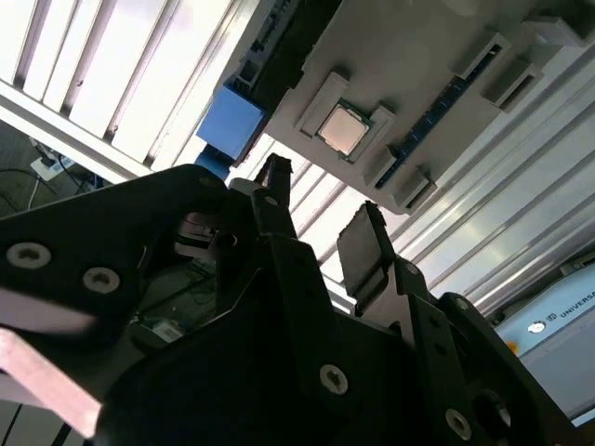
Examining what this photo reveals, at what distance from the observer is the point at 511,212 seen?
36.2 centimetres

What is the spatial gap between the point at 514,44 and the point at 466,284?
9.79 inches

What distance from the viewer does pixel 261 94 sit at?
6.19 inches

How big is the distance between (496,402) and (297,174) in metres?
0.275

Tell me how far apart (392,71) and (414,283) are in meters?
0.225

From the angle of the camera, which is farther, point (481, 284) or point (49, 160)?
point (49, 160)

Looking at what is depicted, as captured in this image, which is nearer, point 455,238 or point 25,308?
point 25,308

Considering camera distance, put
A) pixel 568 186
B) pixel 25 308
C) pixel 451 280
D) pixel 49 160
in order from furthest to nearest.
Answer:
1. pixel 49 160
2. pixel 451 280
3. pixel 568 186
4. pixel 25 308

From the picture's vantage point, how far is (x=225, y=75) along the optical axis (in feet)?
0.968

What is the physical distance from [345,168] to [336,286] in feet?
0.486

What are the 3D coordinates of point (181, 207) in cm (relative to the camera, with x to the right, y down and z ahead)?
(-2.9, -0.3, 9.3)

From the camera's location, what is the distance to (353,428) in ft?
0.209

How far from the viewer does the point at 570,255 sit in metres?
0.386

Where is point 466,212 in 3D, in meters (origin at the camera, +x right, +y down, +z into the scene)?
(0.168, -0.009, 0.363)

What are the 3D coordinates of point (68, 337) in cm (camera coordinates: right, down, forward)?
(-3.8, 1.9, 6.1)

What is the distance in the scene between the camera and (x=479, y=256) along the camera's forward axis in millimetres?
391

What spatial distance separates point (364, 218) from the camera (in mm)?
143

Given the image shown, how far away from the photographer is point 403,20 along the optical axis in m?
0.270

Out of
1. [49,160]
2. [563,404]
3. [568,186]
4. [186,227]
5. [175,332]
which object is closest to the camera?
[186,227]

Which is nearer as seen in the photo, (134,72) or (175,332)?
(134,72)

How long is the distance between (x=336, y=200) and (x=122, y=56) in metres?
0.222

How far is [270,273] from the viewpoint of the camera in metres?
0.084

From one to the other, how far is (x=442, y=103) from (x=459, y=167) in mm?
76
